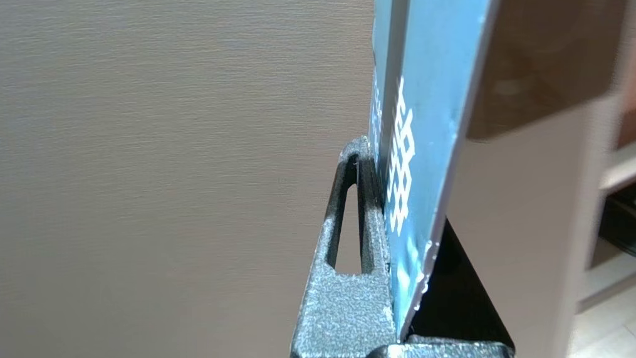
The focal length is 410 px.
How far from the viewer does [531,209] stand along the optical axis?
0.829ft

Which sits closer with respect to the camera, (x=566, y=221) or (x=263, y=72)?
(x=263, y=72)

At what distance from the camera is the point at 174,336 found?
23.1 cm

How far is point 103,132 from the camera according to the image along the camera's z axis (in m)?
0.15

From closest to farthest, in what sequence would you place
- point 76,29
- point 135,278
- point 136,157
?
point 76,29
point 136,157
point 135,278

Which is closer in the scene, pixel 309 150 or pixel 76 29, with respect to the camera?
pixel 76 29

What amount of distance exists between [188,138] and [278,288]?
10.7cm

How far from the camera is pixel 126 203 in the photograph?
175 mm

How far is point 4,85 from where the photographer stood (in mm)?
137

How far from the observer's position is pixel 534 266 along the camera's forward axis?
0.29 m

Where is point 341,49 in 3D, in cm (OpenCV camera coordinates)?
(0.9, -5.1, 15.9)

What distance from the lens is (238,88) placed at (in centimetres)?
15.8

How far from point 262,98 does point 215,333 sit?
0.15 metres

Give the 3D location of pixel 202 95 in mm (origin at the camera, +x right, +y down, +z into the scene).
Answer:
(-44, -32, 156)

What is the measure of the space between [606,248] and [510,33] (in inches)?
39.65

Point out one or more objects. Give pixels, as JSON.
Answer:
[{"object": "sign", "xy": [431, 92]}]

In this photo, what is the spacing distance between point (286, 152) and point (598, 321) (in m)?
1.03

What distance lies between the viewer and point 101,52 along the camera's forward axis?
0.14m
